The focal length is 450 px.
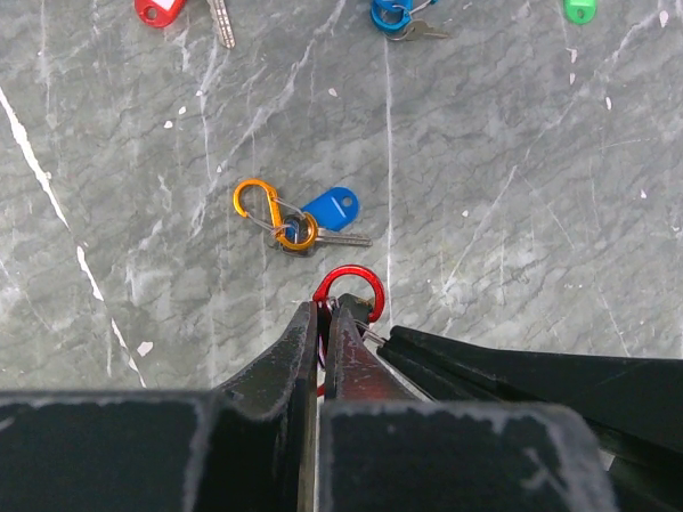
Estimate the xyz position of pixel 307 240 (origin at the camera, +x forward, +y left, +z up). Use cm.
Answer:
(25.2, 1.9, 0.9)

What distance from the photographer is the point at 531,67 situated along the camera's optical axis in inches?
11.22

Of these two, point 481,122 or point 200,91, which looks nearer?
point 200,91

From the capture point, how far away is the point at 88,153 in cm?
23.5

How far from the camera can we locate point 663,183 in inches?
12.05

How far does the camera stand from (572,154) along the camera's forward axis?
0.956ft

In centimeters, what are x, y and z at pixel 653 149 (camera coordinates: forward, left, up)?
(30.4, -21.7, 7.4)

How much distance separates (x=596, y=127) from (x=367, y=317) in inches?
9.57

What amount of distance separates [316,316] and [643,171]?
0.288m

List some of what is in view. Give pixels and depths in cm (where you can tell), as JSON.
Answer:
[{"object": "red-tagged key", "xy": [164, 2], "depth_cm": 23.5}, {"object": "blue-tagged key", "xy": [330, 210], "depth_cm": 25.8}, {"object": "blue tag", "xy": [391, 9], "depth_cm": 25.5}, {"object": "orange clip", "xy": [294, 242], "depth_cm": 25.4}, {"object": "green tag", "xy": [579, 0]}, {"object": "table", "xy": [531, 192], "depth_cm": 28.6}]

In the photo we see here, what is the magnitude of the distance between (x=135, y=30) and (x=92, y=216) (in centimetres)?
10.2

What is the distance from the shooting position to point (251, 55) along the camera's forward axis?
251 mm

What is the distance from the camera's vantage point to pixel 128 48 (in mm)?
239

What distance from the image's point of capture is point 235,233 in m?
0.250

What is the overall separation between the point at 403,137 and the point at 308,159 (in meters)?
0.059

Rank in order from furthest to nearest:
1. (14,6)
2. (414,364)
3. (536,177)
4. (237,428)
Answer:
(536,177) → (14,6) → (414,364) → (237,428)

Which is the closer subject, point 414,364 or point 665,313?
point 414,364

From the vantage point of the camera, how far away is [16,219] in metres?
0.229
